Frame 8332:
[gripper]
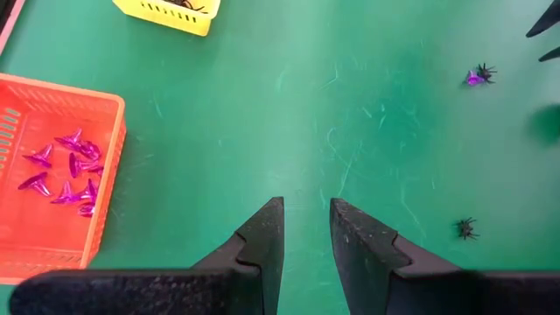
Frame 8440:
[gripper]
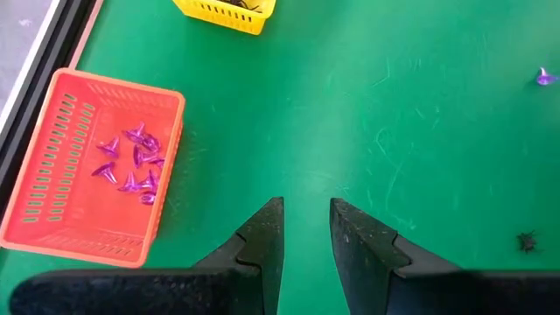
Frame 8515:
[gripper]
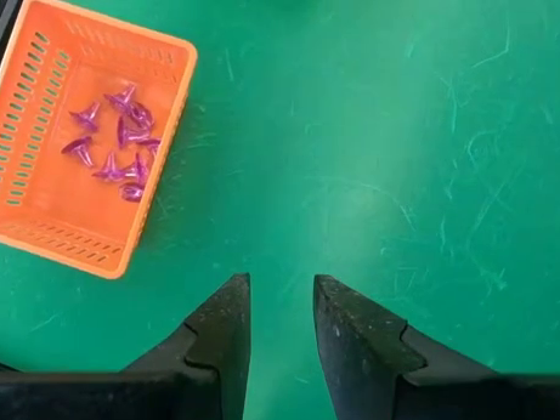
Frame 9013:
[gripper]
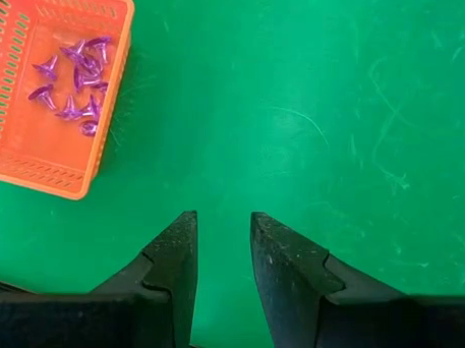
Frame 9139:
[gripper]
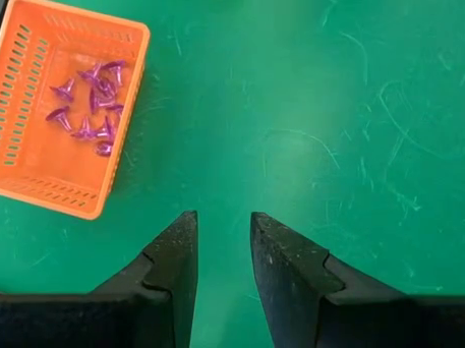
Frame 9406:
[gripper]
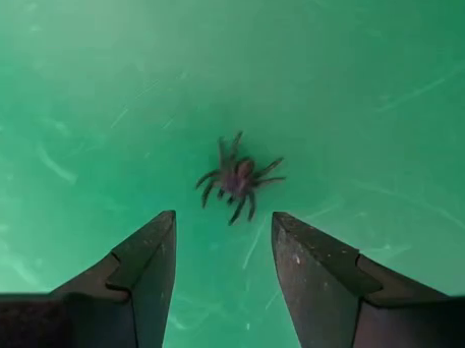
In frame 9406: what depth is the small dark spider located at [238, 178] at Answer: About 13.3 centimetres.
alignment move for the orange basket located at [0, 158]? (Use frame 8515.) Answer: Left 17.3 centimetres; up 0.8 centimetres.
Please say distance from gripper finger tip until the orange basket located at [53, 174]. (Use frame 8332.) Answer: About 27.0 centimetres.
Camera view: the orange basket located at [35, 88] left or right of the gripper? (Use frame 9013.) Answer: Left.
